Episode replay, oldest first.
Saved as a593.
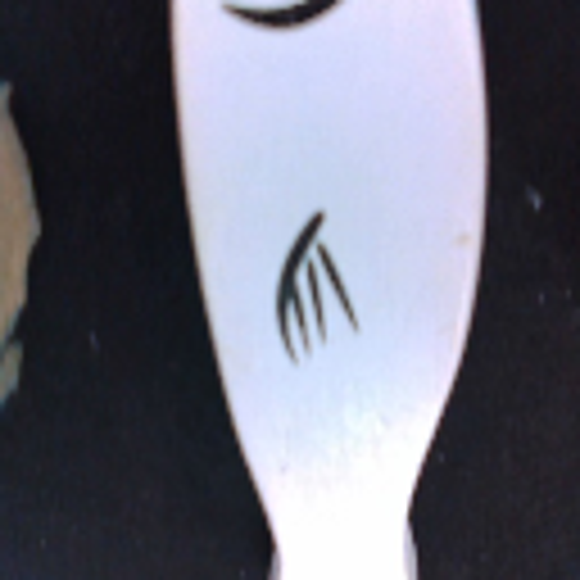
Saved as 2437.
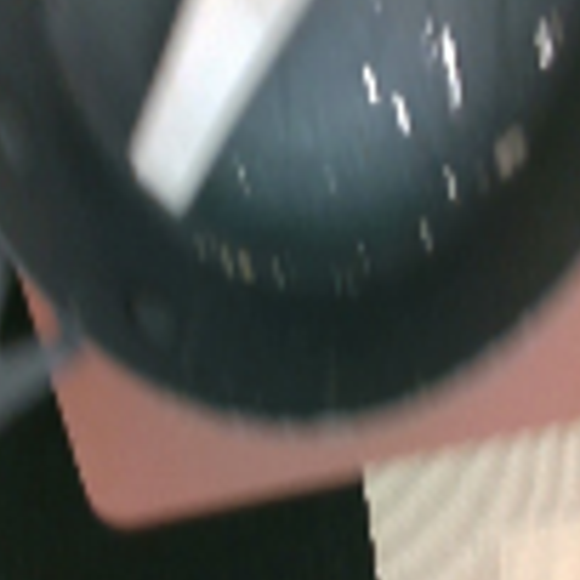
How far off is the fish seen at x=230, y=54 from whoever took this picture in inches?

6.0

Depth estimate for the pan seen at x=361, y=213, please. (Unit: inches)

7.0

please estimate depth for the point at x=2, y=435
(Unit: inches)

8.4

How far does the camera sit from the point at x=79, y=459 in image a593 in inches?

3.3

